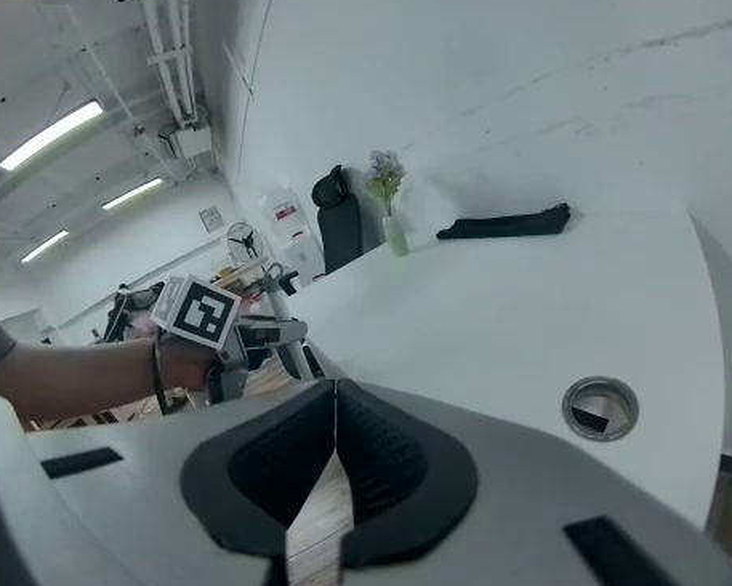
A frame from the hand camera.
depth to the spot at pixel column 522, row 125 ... 44.3 centimeters
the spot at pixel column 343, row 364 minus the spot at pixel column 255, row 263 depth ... -257.3 centimeters
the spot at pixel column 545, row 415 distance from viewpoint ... 18.9 centimeters
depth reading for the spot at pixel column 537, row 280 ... 36.0 centimeters
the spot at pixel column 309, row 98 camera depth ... 96.8 centimeters
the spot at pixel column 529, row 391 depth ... 21.8 centimeters
